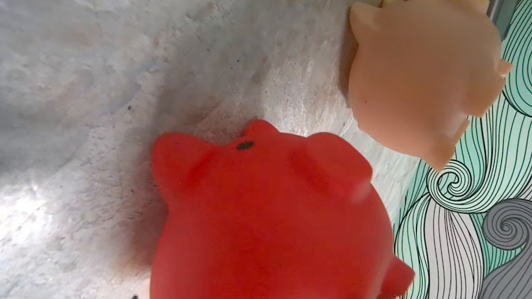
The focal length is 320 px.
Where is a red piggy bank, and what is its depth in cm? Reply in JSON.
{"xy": [275, 262], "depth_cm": 10.7}
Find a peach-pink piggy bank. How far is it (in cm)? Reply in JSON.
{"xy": [430, 71], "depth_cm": 20.9}
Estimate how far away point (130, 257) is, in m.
0.149
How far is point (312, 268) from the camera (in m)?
0.108
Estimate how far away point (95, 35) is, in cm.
10.5
